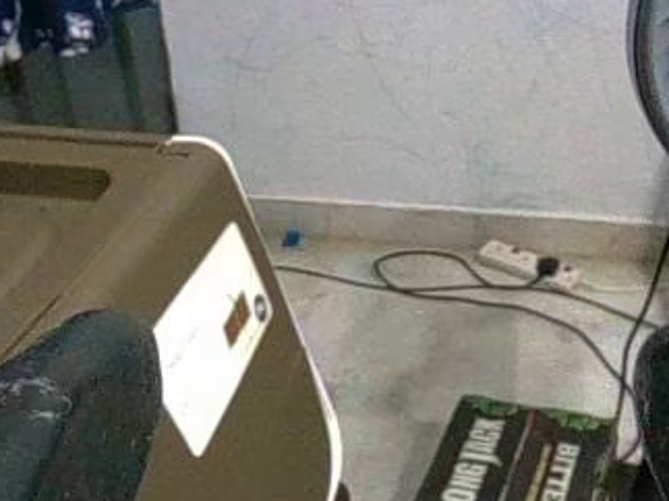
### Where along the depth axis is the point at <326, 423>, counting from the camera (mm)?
441 millimeters

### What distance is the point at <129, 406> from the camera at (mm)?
91 millimeters

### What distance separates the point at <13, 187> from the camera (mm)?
373 millimeters

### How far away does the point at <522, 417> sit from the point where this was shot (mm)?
970 millimeters

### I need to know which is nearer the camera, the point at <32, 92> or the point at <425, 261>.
the point at <32, 92>

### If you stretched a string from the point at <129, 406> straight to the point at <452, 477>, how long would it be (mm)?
868 millimeters

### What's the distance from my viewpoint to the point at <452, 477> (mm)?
914 millimeters

